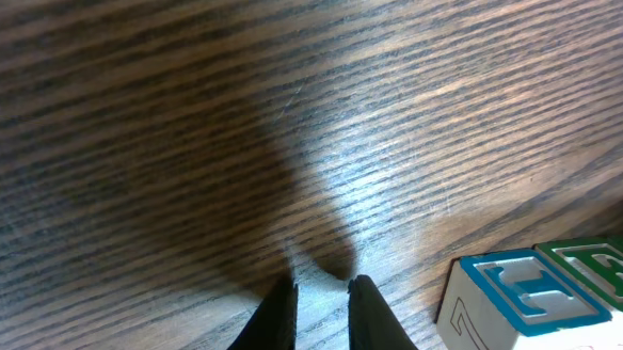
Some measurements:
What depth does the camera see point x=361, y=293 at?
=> Depth: 8.1 centimeters.
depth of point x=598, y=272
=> The depth is 10.0 centimeters.
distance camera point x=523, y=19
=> Looks like 7.7 centimeters.
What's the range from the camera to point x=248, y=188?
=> It's about 8.0 centimeters away.
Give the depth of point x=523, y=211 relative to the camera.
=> Point x=523, y=211 sits about 10.4 centimeters away.
